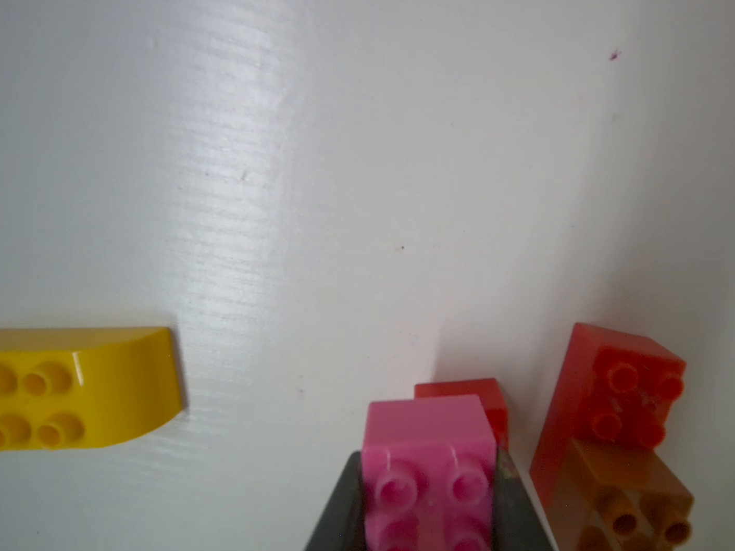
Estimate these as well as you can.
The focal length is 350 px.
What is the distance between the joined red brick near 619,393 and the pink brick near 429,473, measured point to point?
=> The distance is about 68 mm.
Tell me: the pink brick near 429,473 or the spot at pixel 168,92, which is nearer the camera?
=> The pink brick near 429,473 is the nearer one.
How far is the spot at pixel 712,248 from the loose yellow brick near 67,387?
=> Roughly 217 mm in a straight line.
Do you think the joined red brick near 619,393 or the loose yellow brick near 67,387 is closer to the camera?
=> The nearer one is the joined red brick.
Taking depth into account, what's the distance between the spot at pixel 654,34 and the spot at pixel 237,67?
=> It's about 127 mm.
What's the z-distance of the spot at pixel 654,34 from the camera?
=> I'd say 96 mm.
